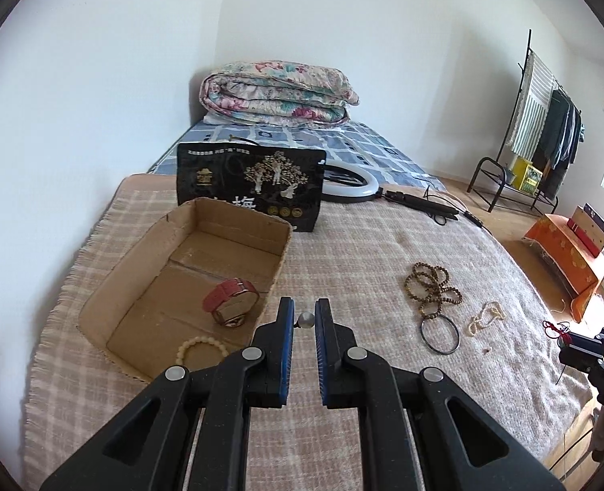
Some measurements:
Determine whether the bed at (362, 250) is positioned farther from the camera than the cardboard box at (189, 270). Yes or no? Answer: yes
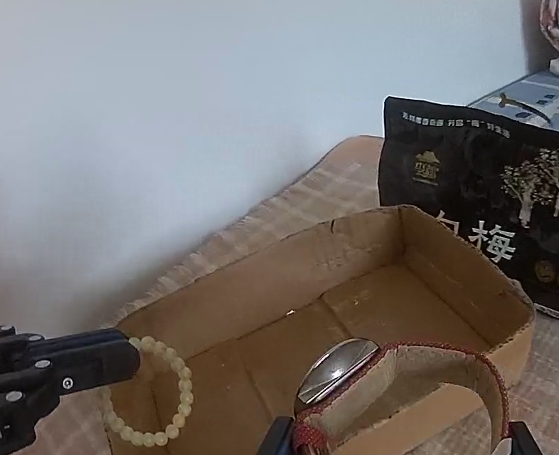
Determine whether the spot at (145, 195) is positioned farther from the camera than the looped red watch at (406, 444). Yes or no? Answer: yes
